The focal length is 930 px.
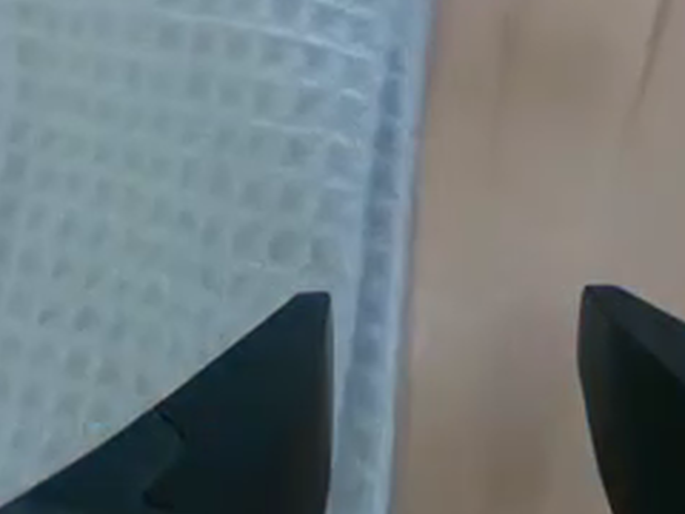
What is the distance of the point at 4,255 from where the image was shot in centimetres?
17.7

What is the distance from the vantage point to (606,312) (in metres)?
0.098

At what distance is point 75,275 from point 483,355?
0.076 metres

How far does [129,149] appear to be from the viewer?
0.568 ft

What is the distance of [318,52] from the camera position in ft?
0.540

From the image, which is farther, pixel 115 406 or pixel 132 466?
pixel 115 406

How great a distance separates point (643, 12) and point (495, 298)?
0.194 ft

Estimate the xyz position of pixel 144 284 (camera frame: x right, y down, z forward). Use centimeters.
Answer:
(-3.6, 0.5, 17.2)

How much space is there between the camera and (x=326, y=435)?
100 mm

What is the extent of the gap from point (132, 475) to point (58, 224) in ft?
0.389

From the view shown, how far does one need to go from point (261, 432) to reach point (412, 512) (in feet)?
0.324

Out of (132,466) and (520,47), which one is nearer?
(132,466)

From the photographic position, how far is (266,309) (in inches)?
6.58

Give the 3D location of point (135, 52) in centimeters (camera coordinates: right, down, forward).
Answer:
(-3.9, -3.9, 17.2)

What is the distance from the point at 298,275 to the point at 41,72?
6.4 centimetres

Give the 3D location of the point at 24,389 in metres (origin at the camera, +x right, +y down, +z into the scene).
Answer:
(-0.059, 0.024, 0.175)

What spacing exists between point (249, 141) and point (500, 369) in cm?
6.0

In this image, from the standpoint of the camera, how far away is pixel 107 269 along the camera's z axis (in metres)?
0.173

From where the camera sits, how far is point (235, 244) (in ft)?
0.553

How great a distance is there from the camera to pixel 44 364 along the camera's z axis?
17.4 cm

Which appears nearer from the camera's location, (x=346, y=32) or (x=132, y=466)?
(x=132, y=466)
